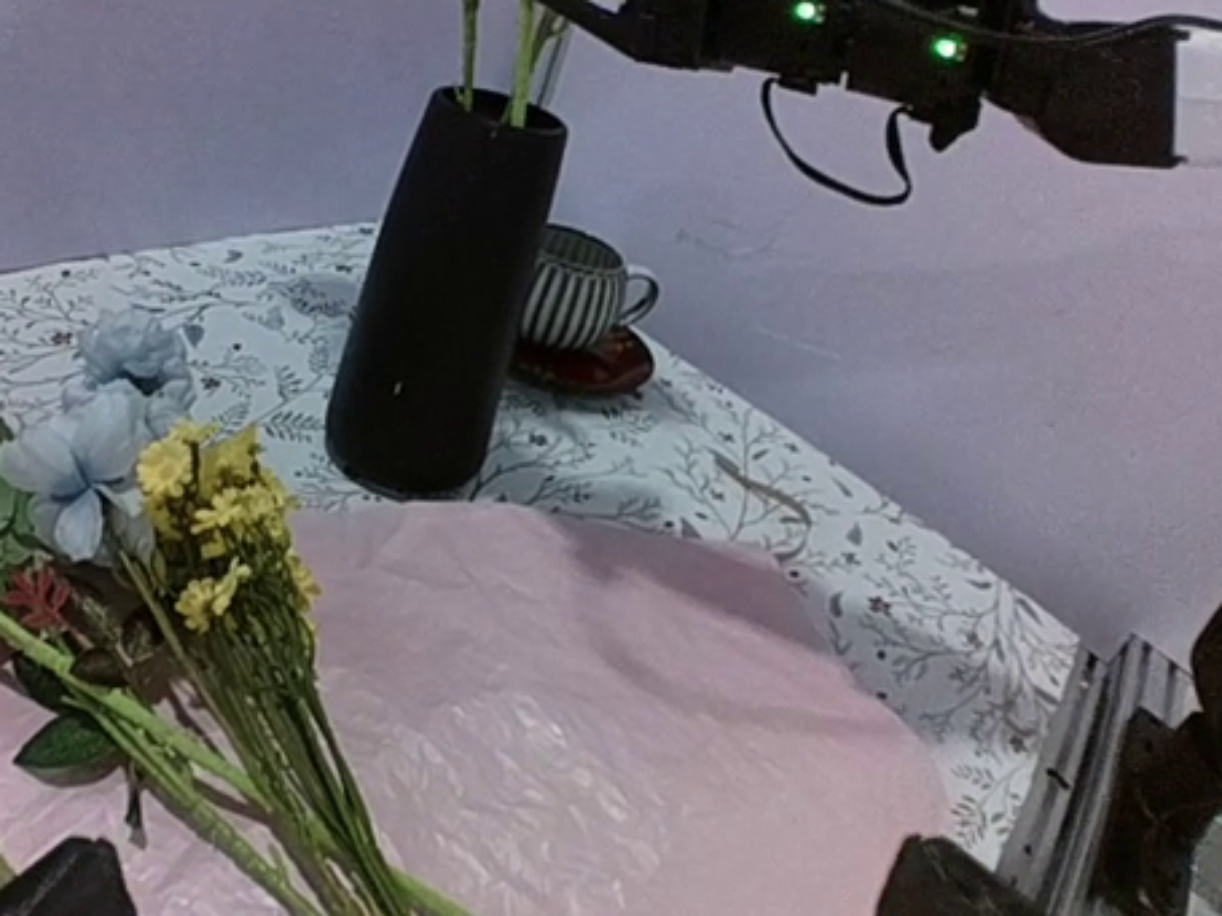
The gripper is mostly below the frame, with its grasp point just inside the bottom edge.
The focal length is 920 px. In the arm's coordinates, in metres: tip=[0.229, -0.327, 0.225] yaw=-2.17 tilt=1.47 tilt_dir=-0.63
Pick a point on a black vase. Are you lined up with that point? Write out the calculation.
Black vase: pixel (423, 366)
Going straight down, the gripper lands: below the picture
Error right in the picture ≈ -0.005 m
Error up in the picture ≈ 0.364 m
Picture right, in the arm's axes = (cos(yaw), sin(yaw)) = (cos(-2.17), sin(-2.17)) = (-0.564, -0.826)
Picture up, in the arm's axes = (-sin(yaw), cos(yaw)) = (0.826, -0.564)
Move = error right * picture right + error up * picture up = -0.005 * (-0.564, -0.826) + 0.364 * (0.826, -0.564) = (0.303, -0.201) m
Goal = tip + move = (0.229, -0.327) + (0.303, -0.201) = (0.532, -0.528) m
Length of the move = sqrt(0.303^2 + (-0.201)^2) = 0.364 m
Lined up (within 0.02 m)? 0.364 >= 0.02, so no
